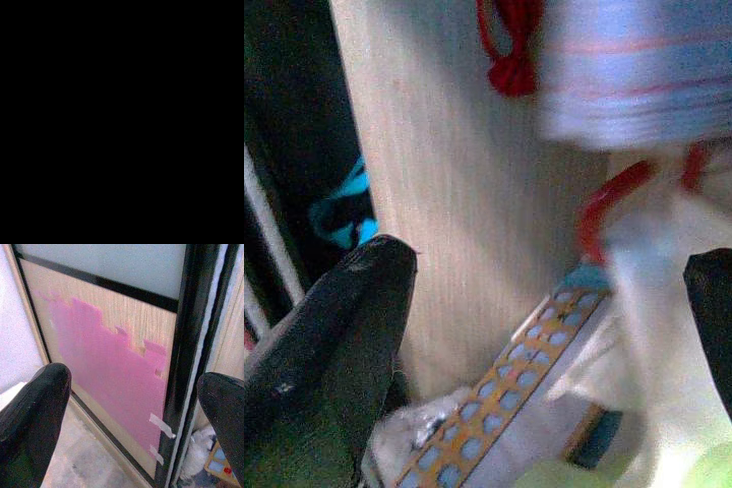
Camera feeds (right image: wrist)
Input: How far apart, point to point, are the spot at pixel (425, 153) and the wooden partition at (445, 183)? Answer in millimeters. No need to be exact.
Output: About 46mm
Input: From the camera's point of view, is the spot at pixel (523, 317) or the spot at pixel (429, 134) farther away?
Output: The spot at pixel (523, 317)
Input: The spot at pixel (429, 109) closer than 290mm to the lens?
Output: Nope
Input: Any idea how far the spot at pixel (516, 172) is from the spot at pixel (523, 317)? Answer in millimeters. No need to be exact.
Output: About 280mm
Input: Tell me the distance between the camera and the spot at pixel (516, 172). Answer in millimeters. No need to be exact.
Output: About 533mm
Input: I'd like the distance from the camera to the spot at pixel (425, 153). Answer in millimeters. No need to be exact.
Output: About 436mm
